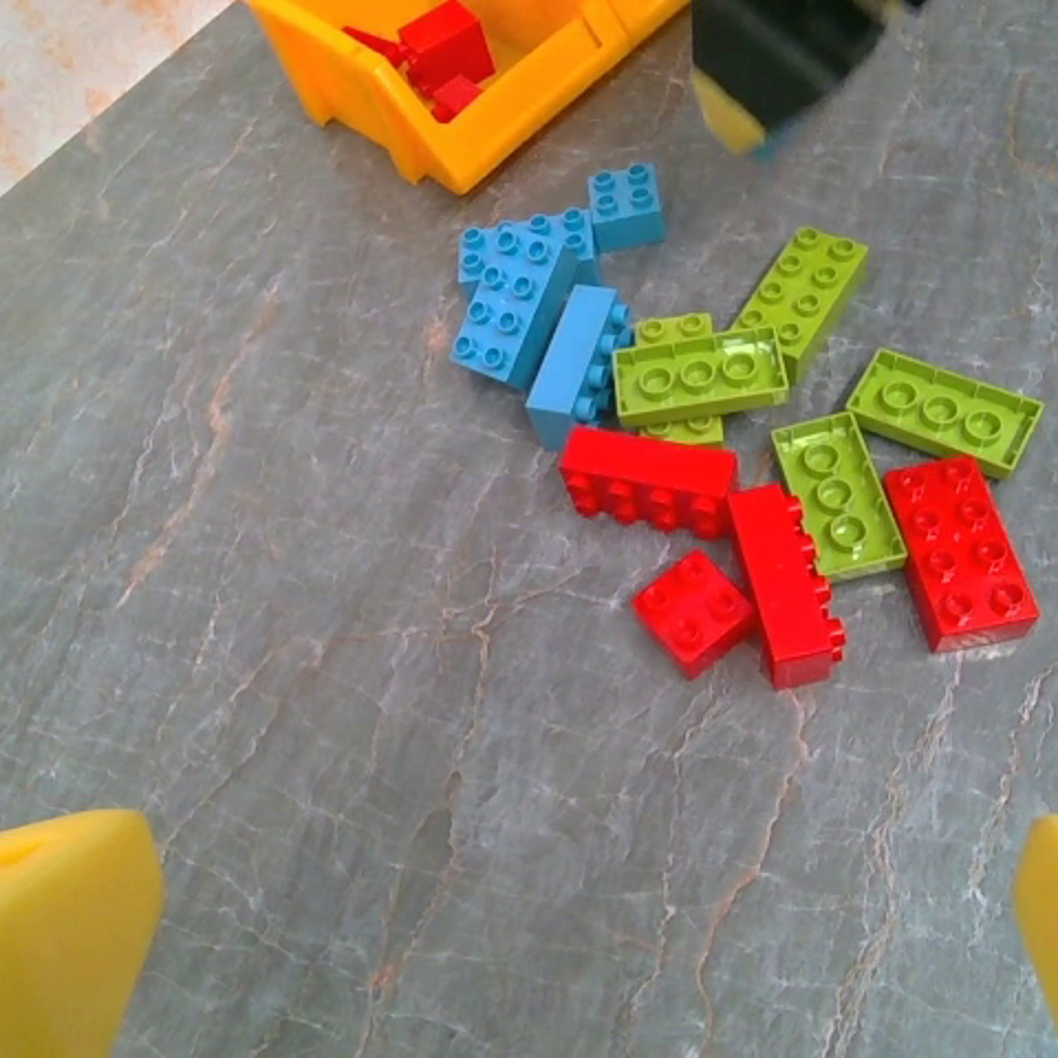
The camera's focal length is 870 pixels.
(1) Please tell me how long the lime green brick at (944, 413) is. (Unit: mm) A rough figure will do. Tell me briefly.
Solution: I'd put the lime green brick at (944, 413) at 63 millimeters.
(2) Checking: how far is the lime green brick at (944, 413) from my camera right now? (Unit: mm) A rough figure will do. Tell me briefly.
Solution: Its depth is about 330 millimeters.
